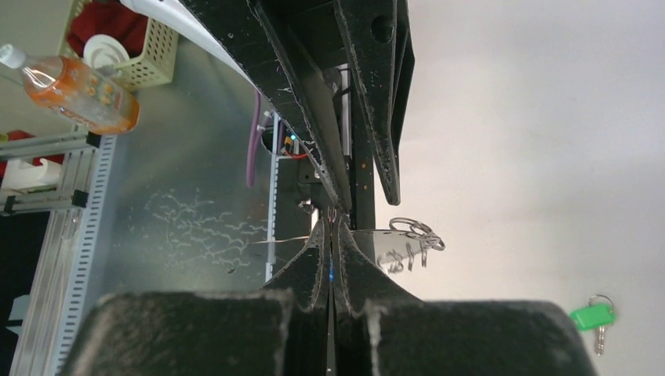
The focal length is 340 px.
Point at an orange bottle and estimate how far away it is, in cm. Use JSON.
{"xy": [65, 86], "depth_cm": 52.3}
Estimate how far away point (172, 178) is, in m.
0.59
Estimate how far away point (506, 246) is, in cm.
43.5
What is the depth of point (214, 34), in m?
0.11
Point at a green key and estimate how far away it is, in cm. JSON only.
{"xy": [594, 316], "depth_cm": 38.3}
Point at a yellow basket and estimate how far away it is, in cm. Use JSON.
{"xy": [146, 70], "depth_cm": 61.7}
